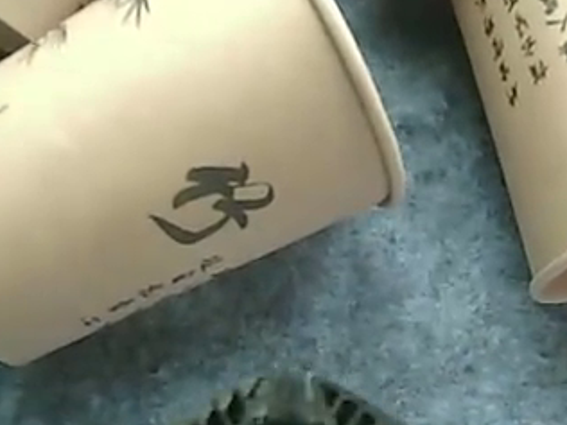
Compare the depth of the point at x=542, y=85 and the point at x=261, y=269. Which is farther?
the point at x=261, y=269
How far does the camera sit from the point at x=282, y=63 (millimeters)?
144 mm
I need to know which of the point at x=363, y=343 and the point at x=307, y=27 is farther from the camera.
the point at x=363, y=343
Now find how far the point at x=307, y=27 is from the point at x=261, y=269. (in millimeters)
82 mm
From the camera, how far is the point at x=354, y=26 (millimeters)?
231 mm
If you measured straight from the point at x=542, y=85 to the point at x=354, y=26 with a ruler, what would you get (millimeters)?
72 mm
